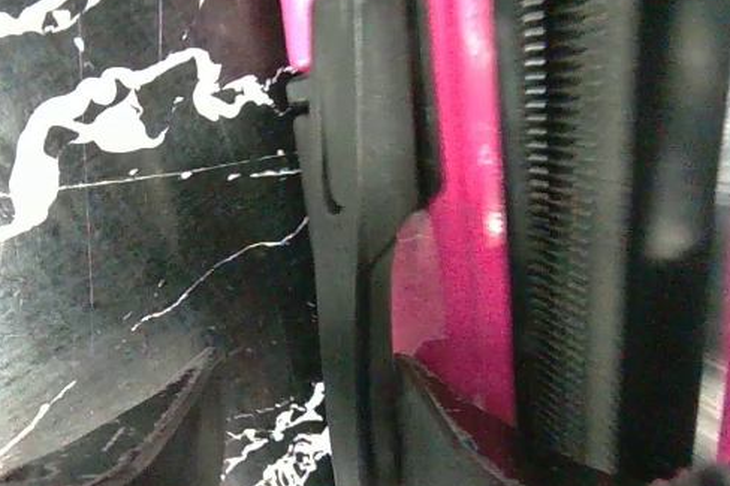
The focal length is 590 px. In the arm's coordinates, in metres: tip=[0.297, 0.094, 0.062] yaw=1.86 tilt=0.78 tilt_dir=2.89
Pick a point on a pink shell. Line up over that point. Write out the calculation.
Pink shell: at (467, 94)
Spot straight below the gripper: (239, 322)
Offset right in the picture ≈ 0.015 m
Offset up in the picture ≈ 0.063 m
Picture right, in the arm's axes = (cos(yaw), sin(yaw)) = (cos(1.86), sin(1.86)) = (-0.285, 0.958)
Picture up, in the arm's axes = (-sin(yaw), cos(yaw)) = (-0.958, -0.285)
Move = offset right · picture right + offset up · picture up = 0.015 · (-0.285, 0.958) + 0.063 · (-0.958, -0.285) = (-0.065, -0.004) m
Goal = tip + move = (0.297, 0.094) + (-0.065, -0.004) = (0.232, 0.090) m
Length of the move = √((-0.065)² + (-0.004)²) = 0.065 m
Lined up before the move (within 0.02 m)? 0.065 ≥ 0.02, so no
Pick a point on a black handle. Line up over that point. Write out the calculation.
Black handle: at (362, 228)
Spot straight below the gripper: (239, 322)
Offset right in the picture ≈ 0.003 m
Offset up in the picture ≈ 0.038 m
Picture right, in the arm's axes = (cos(yaw), sin(yaw)) = (cos(1.86), sin(1.86)) = (-0.285, 0.958)
Picture up, in the arm's axes = (-sin(yaw), cos(yaw)) = (-0.958, -0.285)
Move = offset right · picture right + offset up · picture up = 0.003 · (-0.285, 0.958) + 0.038 · (-0.958, -0.285) = (-0.037, -0.008) m
Goal = tip + move = (0.297, 0.094) + (-0.037, -0.008) = (0.260, 0.086) m
Length of the move = √((-0.037)² + (-0.008)²) = 0.038 m
Lined up before the move (within 0.02 m)? 0.038 ≥ 0.02, so no
